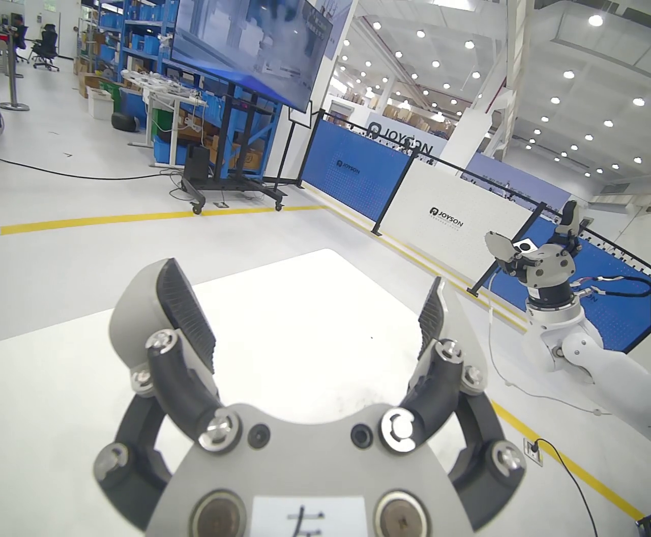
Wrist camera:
What's the z-distance of the point at x=338, y=143 from the camera (m)? Number only.
3.36
Does the point at x=174, y=177 lie farther from the camera than the point at x=241, y=25?
Yes.
Now determine: the point at x=453, y=218 or the point at x=269, y=391, which is farther from the camera?
point at x=453, y=218
